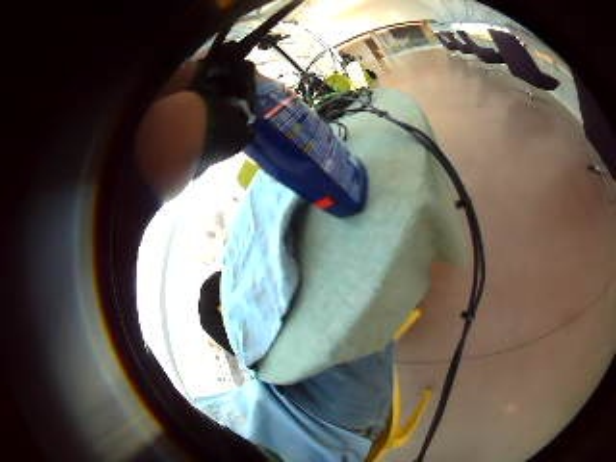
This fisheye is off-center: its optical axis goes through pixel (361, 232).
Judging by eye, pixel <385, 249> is 13cm from the camera.
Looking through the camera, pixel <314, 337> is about 13cm away.
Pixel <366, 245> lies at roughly 14cm from the camera.
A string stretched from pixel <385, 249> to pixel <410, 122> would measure 17cm.
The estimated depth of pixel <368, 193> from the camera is 16cm.
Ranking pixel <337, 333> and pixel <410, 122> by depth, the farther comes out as pixel <410, 122>.
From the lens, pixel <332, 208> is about 15cm away.
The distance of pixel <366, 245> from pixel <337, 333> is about 8cm.
